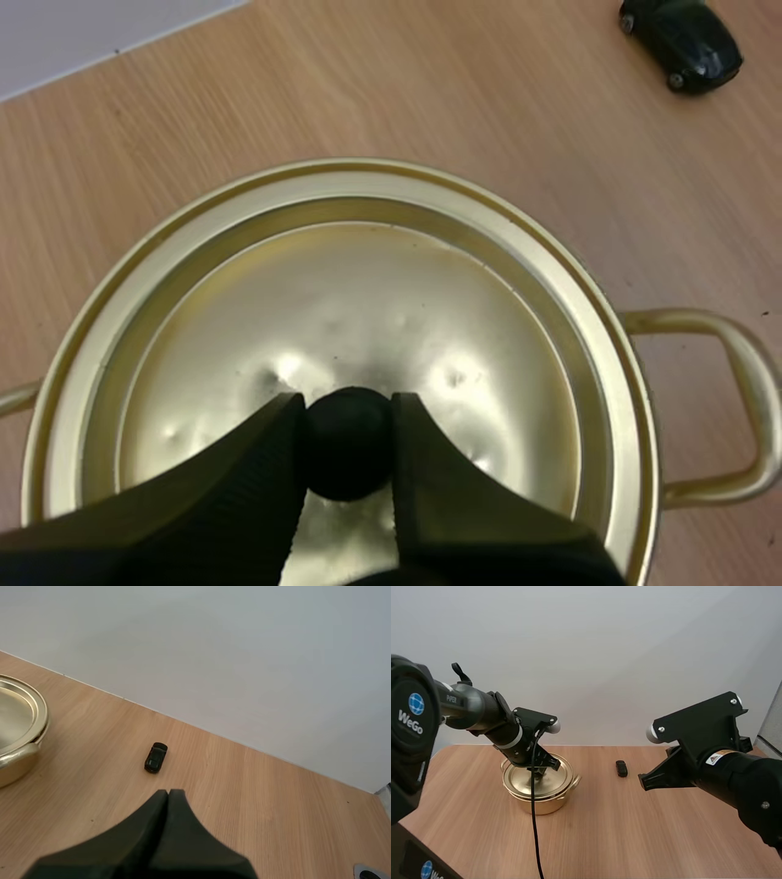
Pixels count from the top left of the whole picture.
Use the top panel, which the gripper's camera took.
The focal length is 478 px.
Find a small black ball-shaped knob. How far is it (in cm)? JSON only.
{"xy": [349, 448], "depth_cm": 11.4}
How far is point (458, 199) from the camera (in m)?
0.149
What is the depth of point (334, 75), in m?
0.248
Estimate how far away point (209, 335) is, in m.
0.145
